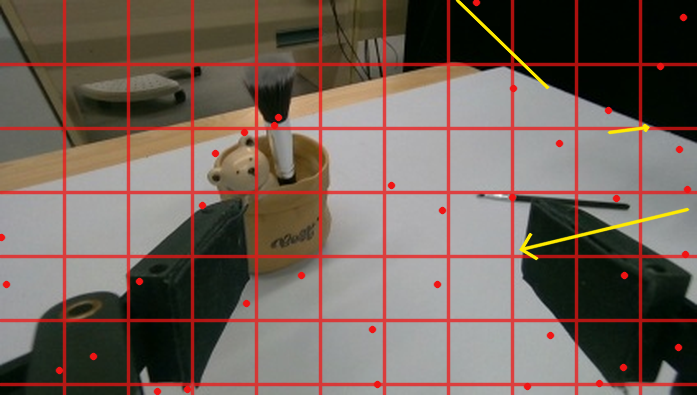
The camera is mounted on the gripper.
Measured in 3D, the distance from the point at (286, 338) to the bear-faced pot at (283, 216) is 7.8 centimetres.
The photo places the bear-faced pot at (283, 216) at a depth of 23.5 centimetres.
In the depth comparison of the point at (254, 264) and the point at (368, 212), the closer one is the point at (254, 264).
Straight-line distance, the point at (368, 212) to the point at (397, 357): 13.4 centimetres.
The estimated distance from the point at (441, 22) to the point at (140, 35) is 111.3 centimetres.
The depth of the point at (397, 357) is 22.3 centimetres.
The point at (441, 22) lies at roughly 143.3 centimetres from the camera.
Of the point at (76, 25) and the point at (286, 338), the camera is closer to the point at (286, 338).
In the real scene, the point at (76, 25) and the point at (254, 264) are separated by 126.8 centimetres, point to point.
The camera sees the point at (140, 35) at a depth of 119.1 centimetres.
